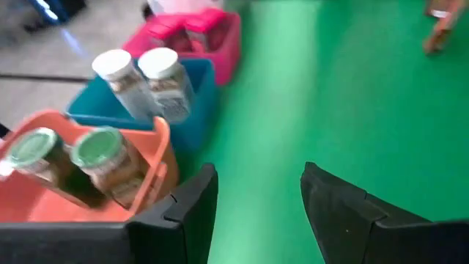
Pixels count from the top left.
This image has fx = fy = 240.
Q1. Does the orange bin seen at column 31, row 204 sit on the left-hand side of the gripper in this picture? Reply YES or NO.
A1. YES.

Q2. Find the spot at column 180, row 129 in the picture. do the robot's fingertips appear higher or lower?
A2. Lower.

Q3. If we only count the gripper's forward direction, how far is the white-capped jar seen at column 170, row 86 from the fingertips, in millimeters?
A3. 207 millimeters.

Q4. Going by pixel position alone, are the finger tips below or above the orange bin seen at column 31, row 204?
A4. Above.

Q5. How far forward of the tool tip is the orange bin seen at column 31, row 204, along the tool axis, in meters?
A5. 0.155 meters.

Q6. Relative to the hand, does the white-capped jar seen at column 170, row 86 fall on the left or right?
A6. Left.

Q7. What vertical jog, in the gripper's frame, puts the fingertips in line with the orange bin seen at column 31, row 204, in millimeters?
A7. Down: 132 millimeters.

